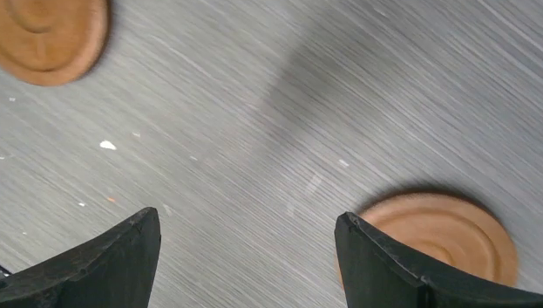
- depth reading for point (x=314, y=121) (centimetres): 24.0
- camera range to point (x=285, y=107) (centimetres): 24.0
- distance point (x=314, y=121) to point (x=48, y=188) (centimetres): 22.6
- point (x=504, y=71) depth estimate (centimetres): 21.0
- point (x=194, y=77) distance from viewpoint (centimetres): 24.5
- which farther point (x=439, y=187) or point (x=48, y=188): point (x=48, y=188)
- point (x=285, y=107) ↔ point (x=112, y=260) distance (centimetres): 16.2
